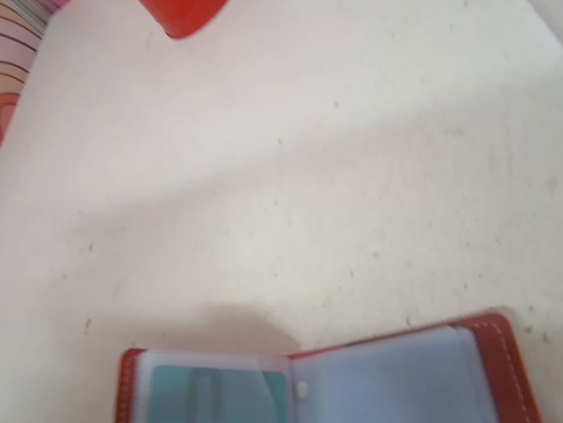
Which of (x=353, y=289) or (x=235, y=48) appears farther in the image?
(x=235, y=48)

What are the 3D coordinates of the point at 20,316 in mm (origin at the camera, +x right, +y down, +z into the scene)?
(-229, 86, 309)

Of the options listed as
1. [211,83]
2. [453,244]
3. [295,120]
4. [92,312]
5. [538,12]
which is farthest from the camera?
[211,83]

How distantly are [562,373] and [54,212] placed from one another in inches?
15.07

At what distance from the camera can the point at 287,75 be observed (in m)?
0.253

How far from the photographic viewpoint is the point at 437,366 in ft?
0.446

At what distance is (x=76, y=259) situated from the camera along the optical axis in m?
0.298

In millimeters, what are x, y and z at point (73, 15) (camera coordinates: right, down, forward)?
(-304, -264, 565)

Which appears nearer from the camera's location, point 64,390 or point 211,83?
point 64,390

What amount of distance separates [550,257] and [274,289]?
0.110 metres

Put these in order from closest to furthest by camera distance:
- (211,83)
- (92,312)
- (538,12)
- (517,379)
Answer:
1. (517,379)
2. (538,12)
3. (92,312)
4. (211,83)

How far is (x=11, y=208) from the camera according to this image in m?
0.415

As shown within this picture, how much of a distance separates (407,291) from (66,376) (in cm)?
23.2

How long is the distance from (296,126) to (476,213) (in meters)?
0.109

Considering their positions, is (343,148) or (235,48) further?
(235,48)

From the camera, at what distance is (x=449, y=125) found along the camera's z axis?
0.181 meters

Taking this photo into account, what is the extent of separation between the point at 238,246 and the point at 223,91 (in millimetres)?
121

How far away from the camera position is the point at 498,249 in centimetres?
14.8

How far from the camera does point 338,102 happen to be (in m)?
0.221

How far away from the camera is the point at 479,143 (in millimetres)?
170

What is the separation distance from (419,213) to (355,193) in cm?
3.2

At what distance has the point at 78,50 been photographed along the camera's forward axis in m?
0.495

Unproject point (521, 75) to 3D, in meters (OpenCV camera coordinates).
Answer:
(0.096, -0.050, 0.174)
